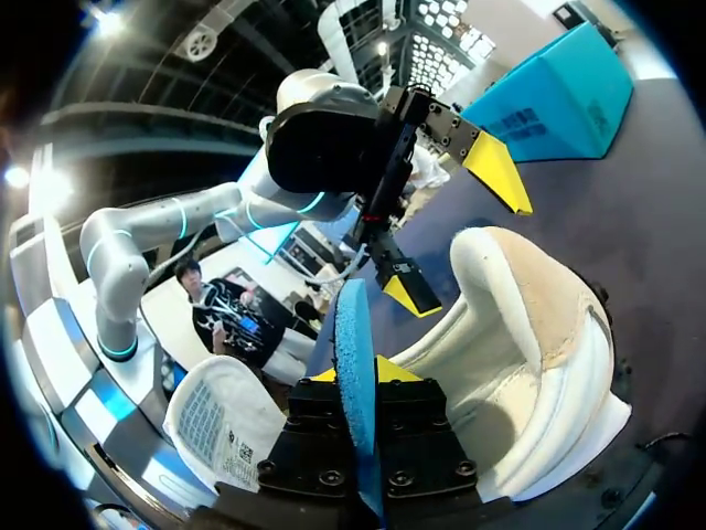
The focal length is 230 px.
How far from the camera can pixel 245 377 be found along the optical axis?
0.322 ft

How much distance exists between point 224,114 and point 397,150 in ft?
18.123

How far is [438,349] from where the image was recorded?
0.341ft

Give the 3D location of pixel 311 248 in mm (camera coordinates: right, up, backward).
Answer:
(-1122, 445, -4469)

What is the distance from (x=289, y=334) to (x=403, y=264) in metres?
1.608

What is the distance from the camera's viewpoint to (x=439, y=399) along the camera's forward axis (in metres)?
0.071

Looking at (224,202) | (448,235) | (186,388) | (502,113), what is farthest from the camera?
(224,202)

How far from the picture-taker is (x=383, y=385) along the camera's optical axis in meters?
0.079

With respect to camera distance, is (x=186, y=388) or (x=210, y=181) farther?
(x=210, y=181)

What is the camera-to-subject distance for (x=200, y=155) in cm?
341.6

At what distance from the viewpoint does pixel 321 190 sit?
0.171 m

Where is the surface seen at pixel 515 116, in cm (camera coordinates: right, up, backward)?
(22.2, 23.4, -23.9)

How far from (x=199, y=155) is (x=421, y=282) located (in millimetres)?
5339

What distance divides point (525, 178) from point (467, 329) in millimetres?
337

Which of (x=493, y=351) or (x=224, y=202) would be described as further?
(x=224, y=202)

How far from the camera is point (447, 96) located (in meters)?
5.124

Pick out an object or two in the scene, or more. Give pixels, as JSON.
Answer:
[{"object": "blue insole", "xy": [355, 366]}]

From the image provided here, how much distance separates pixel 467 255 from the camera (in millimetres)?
68
